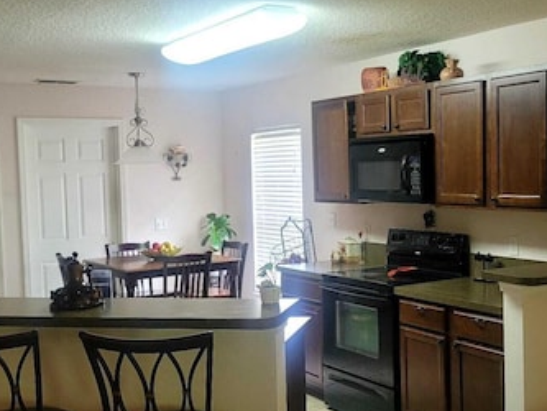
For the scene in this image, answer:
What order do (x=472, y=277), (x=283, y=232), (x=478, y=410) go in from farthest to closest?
(x=283, y=232), (x=472, y=277), (x=478, y=410)

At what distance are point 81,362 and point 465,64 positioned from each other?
2876mm

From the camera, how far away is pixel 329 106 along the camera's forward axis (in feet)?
16.9

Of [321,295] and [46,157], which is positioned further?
[46,157]

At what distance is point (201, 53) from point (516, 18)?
1831mm

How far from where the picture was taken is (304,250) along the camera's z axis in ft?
20.4

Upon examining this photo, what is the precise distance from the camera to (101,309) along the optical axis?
2.98 metres

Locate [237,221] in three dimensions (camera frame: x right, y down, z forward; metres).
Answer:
(-0.35, 0.15, 7.21)

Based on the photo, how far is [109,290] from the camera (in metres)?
5.73

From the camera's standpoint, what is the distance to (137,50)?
4.85 metres

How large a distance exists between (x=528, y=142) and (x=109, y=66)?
3.28 meters

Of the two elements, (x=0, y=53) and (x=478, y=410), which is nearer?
(x=478, y=410)

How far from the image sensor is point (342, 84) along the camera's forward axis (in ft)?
18.3

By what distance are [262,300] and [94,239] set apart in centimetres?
432

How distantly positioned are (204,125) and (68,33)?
3.11m

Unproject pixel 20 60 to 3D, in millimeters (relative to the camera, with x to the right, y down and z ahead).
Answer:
(-1765, -1018, 5214)

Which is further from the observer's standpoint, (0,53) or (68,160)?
(68,160)

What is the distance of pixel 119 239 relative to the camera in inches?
276

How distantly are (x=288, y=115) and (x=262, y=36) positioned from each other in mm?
2411

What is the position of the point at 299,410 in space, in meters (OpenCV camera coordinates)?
(0.12, 0.95, 3.37)

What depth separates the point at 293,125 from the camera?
6.22 m

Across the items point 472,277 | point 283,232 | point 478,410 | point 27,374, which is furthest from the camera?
point 283,232

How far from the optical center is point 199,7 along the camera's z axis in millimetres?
3566
